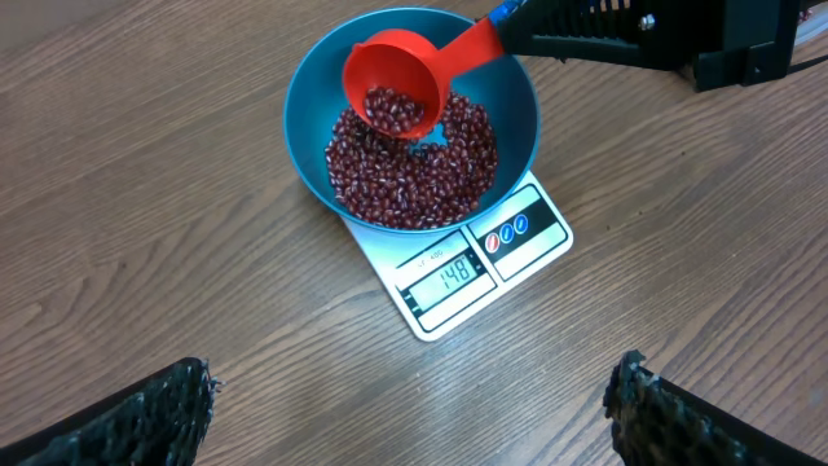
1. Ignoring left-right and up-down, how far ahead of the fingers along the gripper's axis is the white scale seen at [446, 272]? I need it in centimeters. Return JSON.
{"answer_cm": 21}
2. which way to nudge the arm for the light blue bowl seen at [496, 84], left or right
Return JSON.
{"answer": "right"}
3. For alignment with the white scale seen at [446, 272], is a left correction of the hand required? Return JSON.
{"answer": false}
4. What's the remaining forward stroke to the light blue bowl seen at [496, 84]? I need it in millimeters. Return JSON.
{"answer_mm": 263}
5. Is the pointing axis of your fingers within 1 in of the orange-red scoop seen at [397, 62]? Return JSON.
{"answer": false}
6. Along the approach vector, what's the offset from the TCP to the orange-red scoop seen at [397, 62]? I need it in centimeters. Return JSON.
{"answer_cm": 19}
